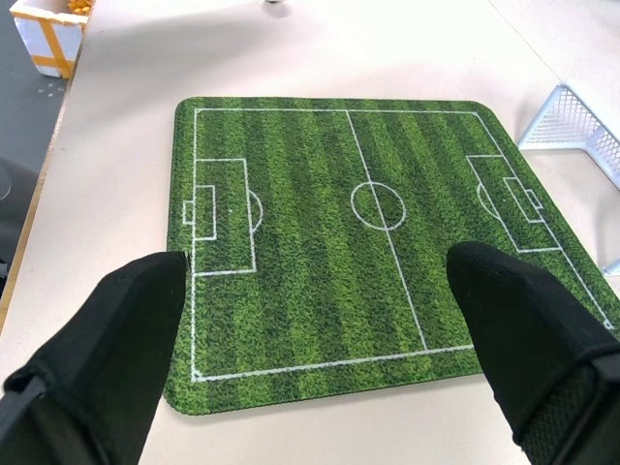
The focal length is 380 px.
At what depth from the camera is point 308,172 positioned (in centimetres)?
23.7

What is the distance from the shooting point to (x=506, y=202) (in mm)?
244

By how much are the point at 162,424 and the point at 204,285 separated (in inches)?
2.44

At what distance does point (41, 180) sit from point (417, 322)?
0.216 metres

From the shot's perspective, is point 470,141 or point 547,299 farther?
point 470,141

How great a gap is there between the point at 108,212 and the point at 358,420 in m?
0.163

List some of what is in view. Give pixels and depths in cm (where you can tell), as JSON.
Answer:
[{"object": "goal", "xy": [579, 115]}, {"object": "field mat", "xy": [377, 242], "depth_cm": 21.2}]

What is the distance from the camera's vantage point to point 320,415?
0.158 m

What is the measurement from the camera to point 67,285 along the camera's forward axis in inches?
7.03

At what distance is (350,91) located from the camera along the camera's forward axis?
29.7cm

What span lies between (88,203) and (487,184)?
244 millimetres

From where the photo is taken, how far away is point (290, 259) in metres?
0.199

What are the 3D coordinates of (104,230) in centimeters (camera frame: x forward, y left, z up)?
(19.8, 10.5, 0.1)

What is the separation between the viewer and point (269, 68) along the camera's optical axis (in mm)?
301

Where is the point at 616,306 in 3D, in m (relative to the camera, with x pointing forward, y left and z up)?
(0.208, -0.172, -0.042)

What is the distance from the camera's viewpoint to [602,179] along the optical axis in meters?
0.275

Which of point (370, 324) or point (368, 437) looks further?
point (370, 324)

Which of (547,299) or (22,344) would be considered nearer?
(547,299)
